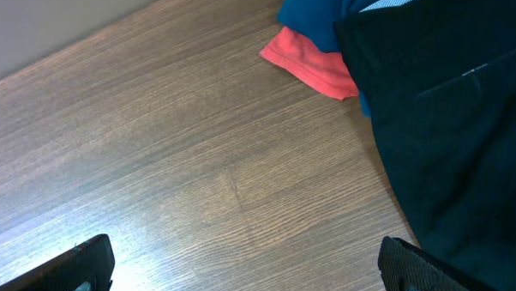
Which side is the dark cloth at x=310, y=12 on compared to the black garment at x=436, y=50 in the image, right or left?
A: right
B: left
B

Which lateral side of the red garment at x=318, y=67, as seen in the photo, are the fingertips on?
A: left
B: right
A

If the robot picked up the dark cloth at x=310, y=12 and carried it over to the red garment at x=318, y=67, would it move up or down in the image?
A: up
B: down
B

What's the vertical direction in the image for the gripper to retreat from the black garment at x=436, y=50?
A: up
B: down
B

